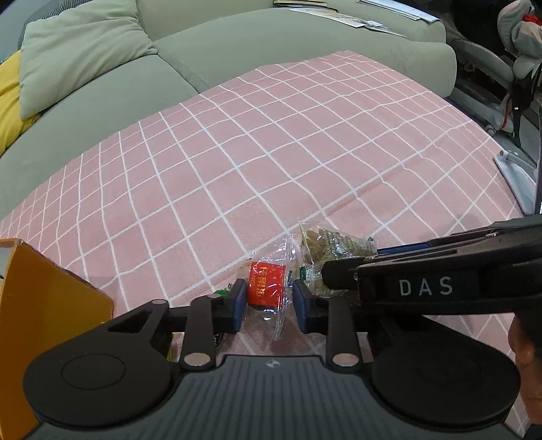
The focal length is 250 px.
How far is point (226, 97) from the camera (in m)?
0.339
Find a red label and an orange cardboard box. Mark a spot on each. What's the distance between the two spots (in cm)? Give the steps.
Red label: at (266, 277), depth ~ 14.7 cm
Orange cardboard box: at (74, 307), depth ~ 13.2 cm
Difference across the image ~ 14.0 cm
Depth difference = 14.7 - 13.2 = 1.5 cm
Total distance = sqrt(difference across the image**2 + depth difference**2) = sqrt(14.0**2 + 1.5**2) = 14.1 cm
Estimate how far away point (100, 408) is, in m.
0.034
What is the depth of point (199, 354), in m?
0.062
